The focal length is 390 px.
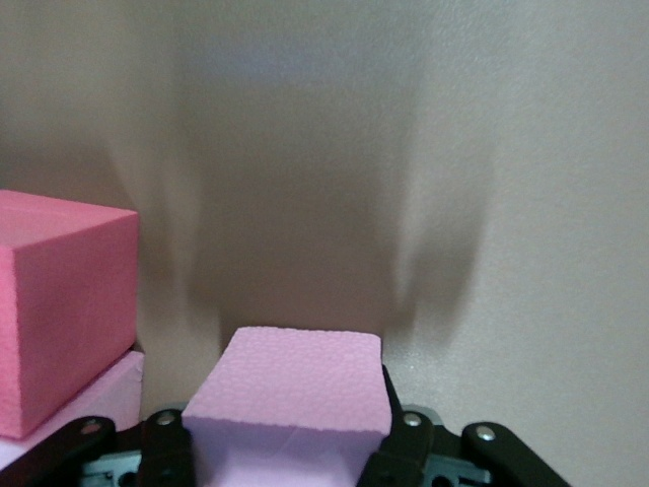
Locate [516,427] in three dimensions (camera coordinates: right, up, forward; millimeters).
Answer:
(78, -74, 161)

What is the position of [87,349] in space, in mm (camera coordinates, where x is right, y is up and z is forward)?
(-83, -35, 135)

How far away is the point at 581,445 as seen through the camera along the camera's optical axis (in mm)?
159

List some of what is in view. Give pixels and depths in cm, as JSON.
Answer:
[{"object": "pink cube", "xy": [288, 391], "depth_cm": 11.7}]

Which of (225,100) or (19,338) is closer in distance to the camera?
(19,338)

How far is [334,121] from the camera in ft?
0.461

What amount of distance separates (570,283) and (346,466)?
0.105m

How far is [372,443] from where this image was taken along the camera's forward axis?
0.102 m

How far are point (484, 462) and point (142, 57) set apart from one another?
169 mm

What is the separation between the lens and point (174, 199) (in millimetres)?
153

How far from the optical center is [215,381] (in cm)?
12.0

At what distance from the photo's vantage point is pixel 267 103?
0.464 feet

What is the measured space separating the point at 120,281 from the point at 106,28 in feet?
0.303

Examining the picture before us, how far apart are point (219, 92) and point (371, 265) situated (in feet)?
0.278

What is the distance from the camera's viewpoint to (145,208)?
0.155 metres

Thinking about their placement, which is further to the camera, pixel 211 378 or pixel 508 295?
pixel 508 295

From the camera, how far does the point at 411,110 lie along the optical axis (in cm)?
13.7
